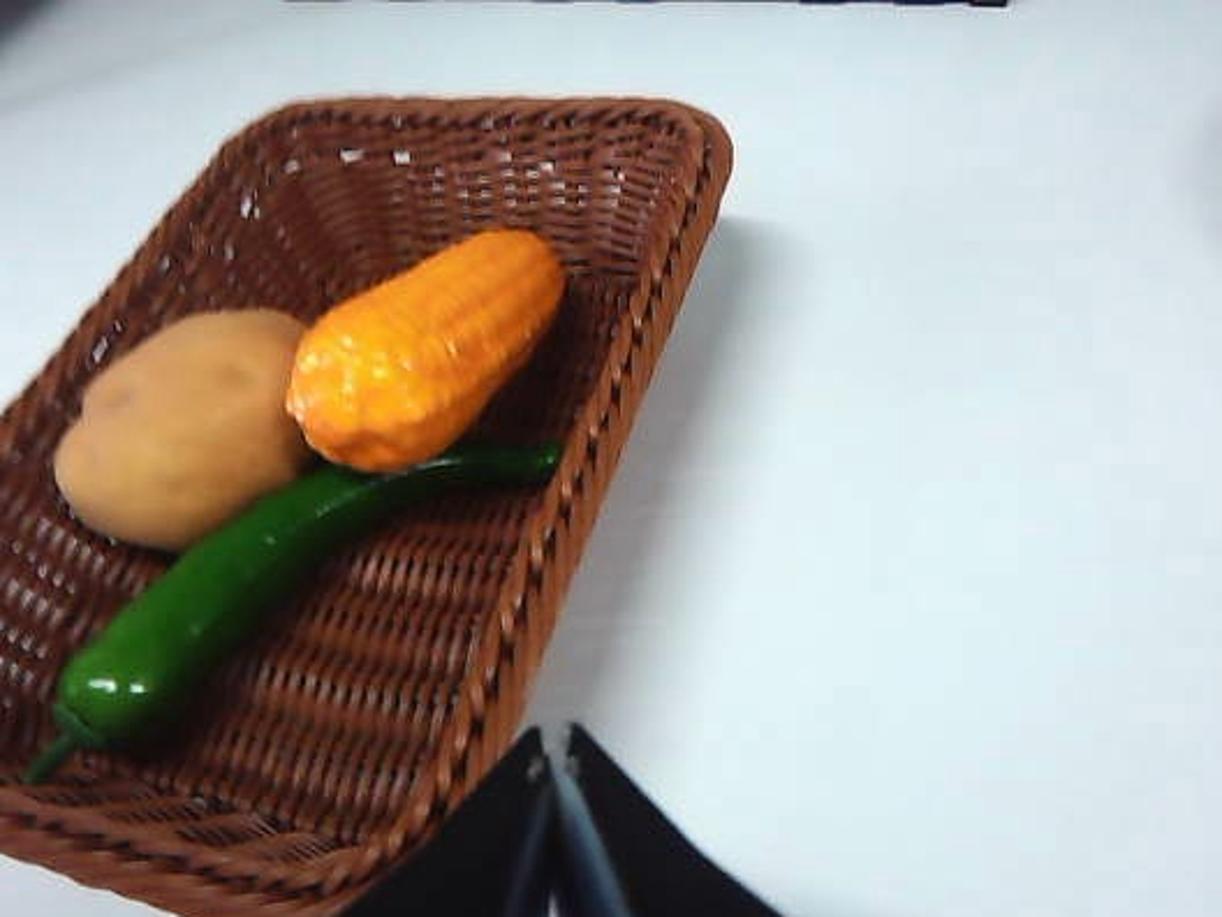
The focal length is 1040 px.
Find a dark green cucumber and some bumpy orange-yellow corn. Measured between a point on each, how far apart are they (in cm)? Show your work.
Dark green cucumber: at (239, 582), depth ≈ 29.2 cm
Bumpy orange-yellow corn: at (427, 348), depth ≈ 28.6 cm
Difference in the image plane ≈ 8.4 cm
Depth difference = 29.2 - 28.6 = 0.6 cm
Distance = √(difference in the image plane² + depth difference²) = √(8.4² + 0.6²) = 8.4 cm
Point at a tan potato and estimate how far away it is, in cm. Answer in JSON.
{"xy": [183, 422], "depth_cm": 29.8}
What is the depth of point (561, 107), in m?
0.372
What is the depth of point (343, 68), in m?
0.570
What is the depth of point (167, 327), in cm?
35.7
